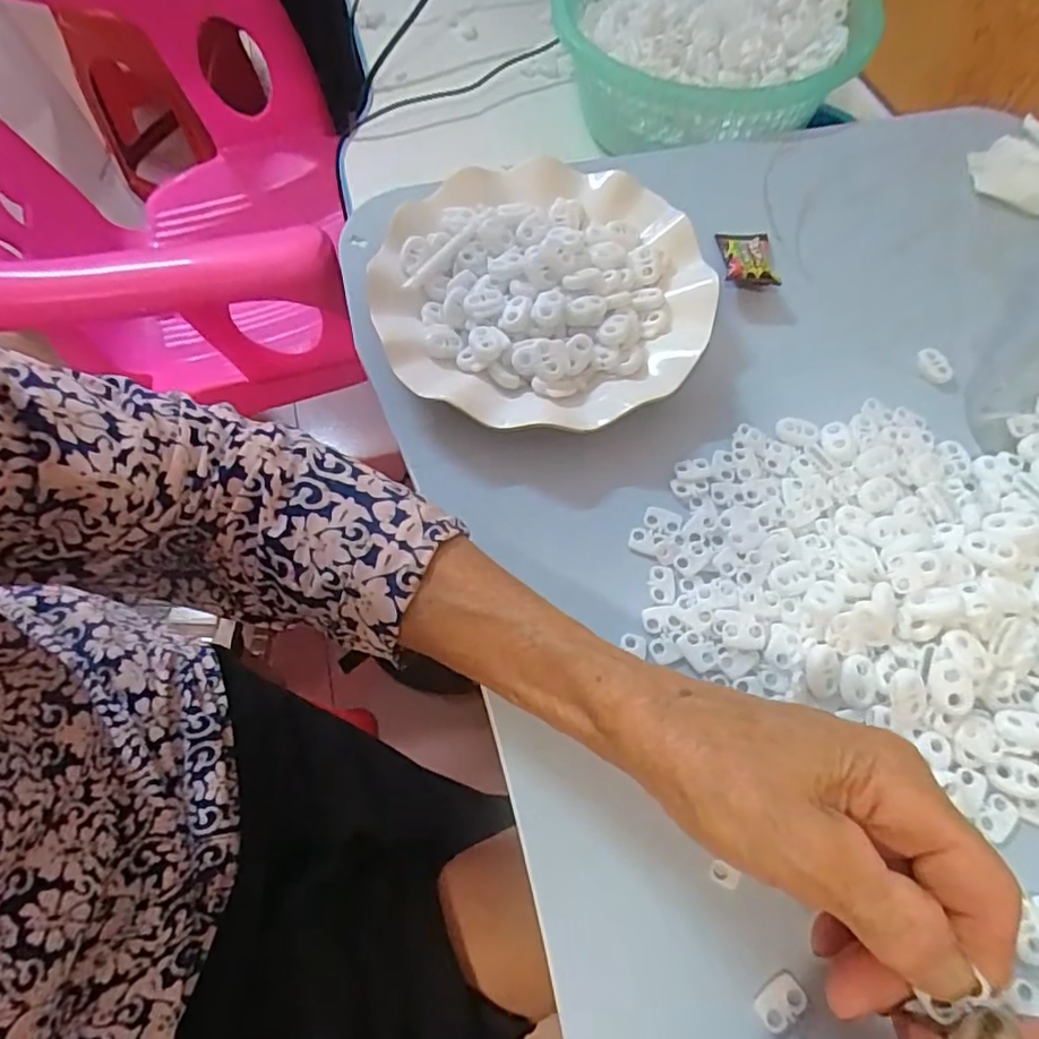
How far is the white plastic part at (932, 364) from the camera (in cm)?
35.3
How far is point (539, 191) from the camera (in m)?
0.340
